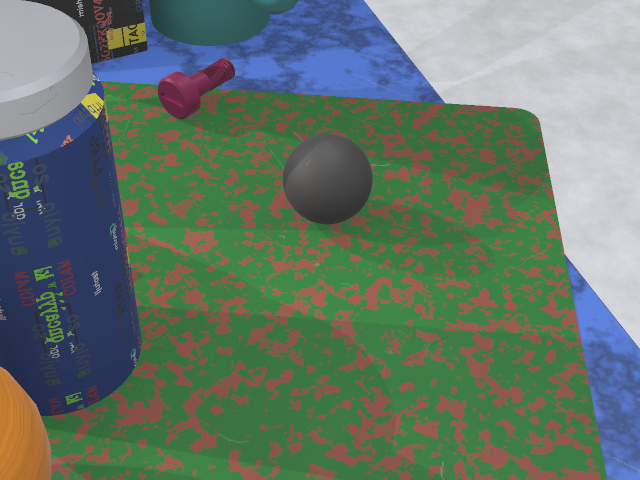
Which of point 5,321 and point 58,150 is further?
point 5,321

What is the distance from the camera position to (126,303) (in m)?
0.318

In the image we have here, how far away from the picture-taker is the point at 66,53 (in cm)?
25.4

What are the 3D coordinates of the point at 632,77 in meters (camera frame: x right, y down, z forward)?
(0.571, -0.297, 1.667)

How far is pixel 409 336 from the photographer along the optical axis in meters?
0.362

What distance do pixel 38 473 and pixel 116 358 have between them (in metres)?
0.066

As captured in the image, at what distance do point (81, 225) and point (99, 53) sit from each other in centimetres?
25.2

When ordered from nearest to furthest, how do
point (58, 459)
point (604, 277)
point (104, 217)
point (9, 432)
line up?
point (9, 432), point (104, 217), point (58, 459), point (604, 277)

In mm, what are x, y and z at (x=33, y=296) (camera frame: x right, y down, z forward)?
(-89, 18, 282)

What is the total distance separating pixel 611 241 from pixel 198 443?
111.2cm

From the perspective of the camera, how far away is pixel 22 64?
0.249m

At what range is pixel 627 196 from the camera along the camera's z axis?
55.42 inches

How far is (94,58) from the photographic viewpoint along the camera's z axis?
0.504 meters

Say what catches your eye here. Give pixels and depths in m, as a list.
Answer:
- bolt (189, 90): 0.455 m

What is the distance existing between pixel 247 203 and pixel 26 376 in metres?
0.146

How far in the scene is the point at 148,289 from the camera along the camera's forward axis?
377 mm

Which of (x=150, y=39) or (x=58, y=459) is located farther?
(x=150, y=39)

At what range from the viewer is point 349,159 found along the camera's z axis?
387 millimetres
